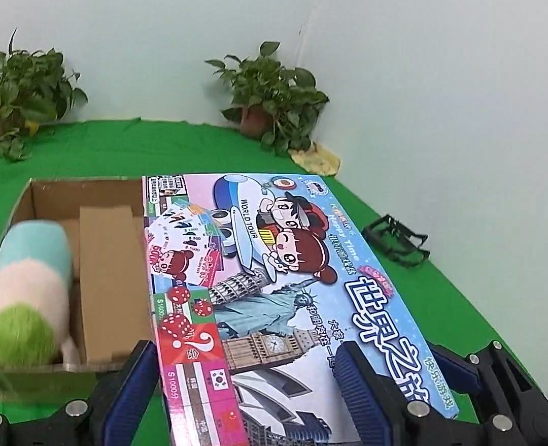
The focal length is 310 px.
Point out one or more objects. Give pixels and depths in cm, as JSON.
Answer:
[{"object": "open cardboard box", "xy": [41, 194], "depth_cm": 43.1}, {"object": "striped plush toy", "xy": [26, 296], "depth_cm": 20.4}, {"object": "colourful board game box", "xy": [295, 296], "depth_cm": 12.9}]

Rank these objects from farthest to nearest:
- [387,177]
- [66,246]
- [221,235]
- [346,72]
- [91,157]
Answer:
1. [346,72]
2. [387,177]
3. [91,157]
4. [66,246]
5. [221,235]

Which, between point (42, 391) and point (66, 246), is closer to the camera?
point (42, 391)

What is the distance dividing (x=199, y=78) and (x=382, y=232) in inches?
38.16

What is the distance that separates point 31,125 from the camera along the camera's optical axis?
75.8cm

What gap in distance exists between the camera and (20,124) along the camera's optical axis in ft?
2.367

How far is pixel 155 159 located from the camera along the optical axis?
0.826 meters

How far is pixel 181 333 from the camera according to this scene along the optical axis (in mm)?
104

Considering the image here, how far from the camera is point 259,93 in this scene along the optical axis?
1079 millimetres

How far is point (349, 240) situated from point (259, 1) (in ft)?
4.433

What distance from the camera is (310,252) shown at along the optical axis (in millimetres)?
152

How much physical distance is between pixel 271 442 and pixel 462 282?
2.294 ft

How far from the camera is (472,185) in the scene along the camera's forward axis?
60.6 cm

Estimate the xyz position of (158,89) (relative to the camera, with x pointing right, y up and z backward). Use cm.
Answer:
(-46.1, 56.6, -115.1)

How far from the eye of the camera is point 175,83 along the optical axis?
1.166m

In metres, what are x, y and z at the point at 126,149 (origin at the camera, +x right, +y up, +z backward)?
(-0.438, 0.234, -0.851)

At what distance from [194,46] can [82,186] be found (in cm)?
93.3
